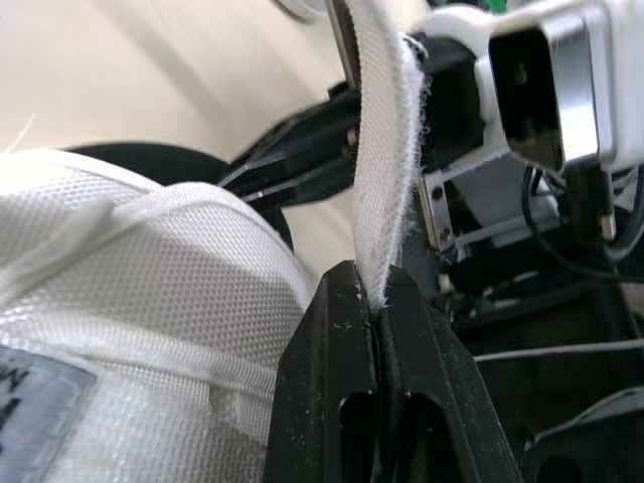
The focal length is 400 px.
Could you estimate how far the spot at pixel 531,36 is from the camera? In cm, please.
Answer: About 9.7cm.
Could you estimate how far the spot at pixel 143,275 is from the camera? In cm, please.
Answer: About 9.0cm.
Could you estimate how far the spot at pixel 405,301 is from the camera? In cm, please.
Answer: About 7.0cm.
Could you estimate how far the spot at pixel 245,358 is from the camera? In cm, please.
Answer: About 9.3cm.
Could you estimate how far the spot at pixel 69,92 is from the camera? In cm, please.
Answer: About 11.7cm.
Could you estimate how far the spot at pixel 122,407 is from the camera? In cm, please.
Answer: About 7.3cm.
